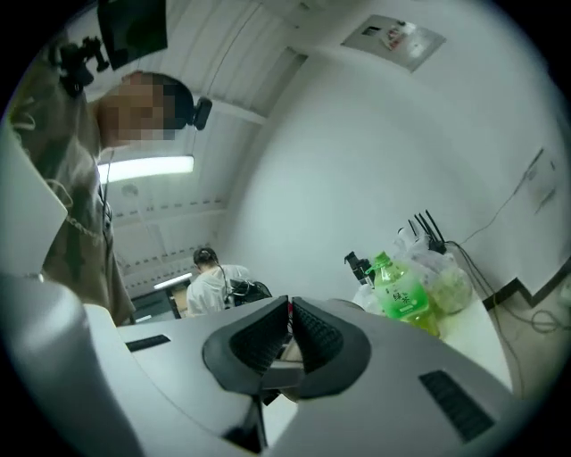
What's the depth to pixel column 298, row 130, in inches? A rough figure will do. About 43in
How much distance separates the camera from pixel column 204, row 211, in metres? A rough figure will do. About 2.13m
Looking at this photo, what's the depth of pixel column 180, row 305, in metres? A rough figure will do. About 3.36m
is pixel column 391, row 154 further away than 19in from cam Yes
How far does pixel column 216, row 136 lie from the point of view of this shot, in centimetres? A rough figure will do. About 132cm
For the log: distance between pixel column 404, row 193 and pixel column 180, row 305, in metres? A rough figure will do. About 5.67m
